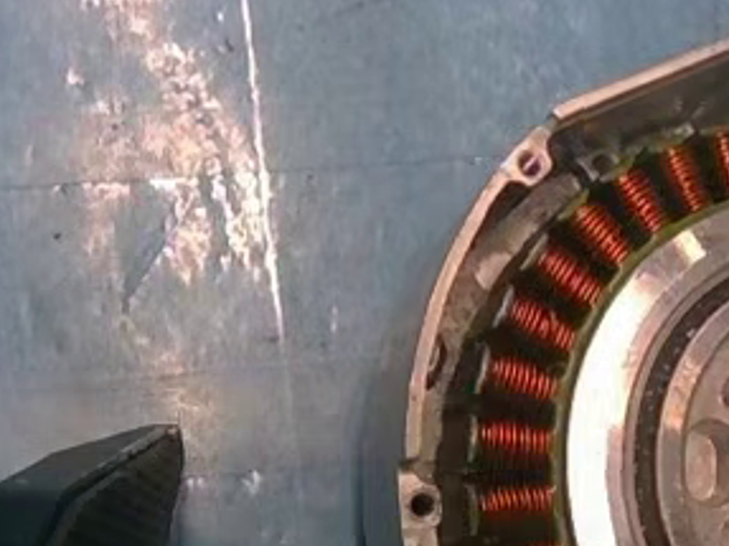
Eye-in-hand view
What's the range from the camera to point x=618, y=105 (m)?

0.107 meters.

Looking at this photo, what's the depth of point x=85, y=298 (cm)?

11.7 centimeters.

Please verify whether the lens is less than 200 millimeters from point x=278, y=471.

Yes.

